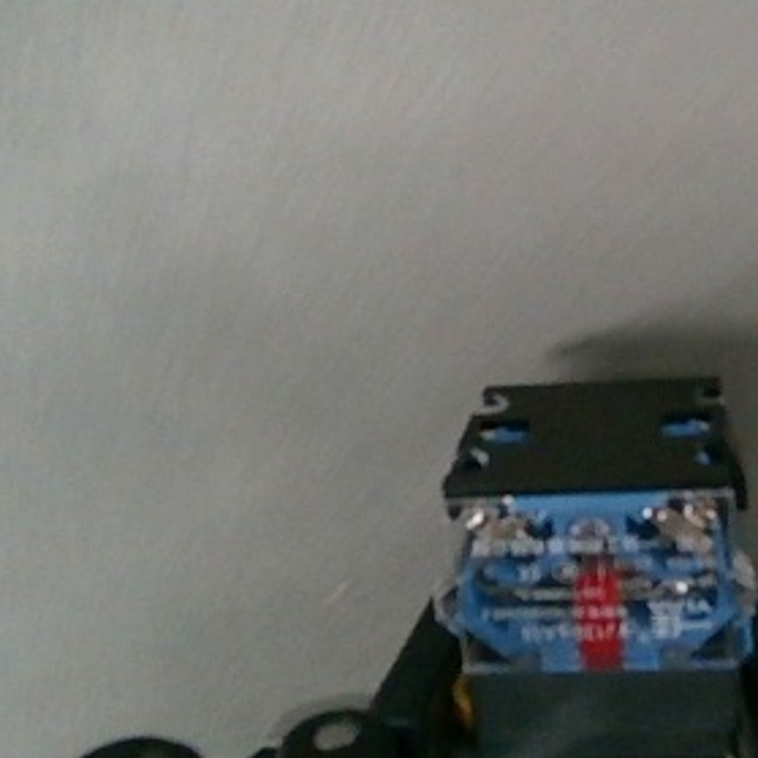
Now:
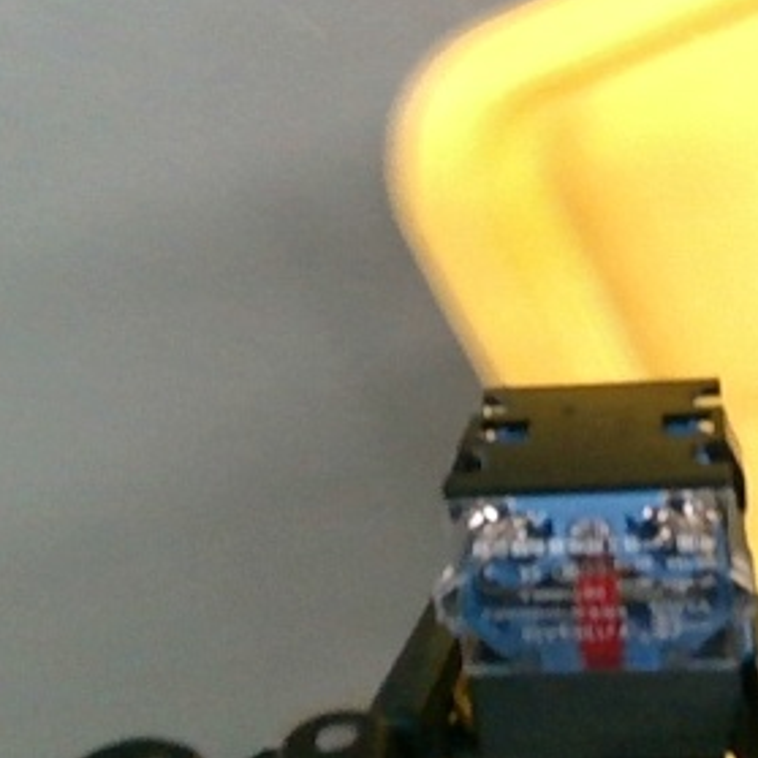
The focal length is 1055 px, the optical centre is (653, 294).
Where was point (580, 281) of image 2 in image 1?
out of view
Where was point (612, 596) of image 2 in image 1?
moved
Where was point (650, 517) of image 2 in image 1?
moved
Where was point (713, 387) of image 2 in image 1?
moved
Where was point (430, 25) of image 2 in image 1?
out of view
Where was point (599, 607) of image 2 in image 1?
moved
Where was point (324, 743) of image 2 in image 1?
on the gripper
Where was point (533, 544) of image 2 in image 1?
moved
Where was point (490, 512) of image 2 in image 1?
moved
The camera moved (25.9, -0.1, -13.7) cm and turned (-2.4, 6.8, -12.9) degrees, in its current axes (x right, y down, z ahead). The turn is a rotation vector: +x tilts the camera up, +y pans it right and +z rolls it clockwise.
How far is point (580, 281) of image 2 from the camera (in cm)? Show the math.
In image 1: out of view, so can't triangulate
Estimated depth: about 26.3 cm
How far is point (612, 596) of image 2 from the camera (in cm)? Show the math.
In image 1: it moved, so can't triangulate
Estimated depth: about 13.0 cm
